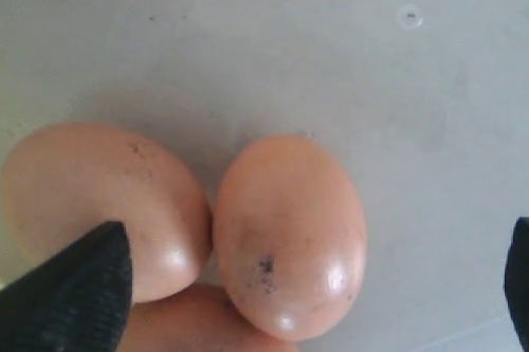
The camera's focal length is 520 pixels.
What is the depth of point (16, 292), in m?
0.085
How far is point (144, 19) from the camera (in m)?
0.150
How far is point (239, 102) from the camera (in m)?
0.159
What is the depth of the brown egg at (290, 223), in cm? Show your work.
Real size ≈ 5.2 cm
Opposite edges: (290, 136), (290, 339)
Apparent size = 339 - 136 = 203 px
Distance from the camera = focal length * real size / apparent size = 520 * 5.2 / 203 = 13.3 cm
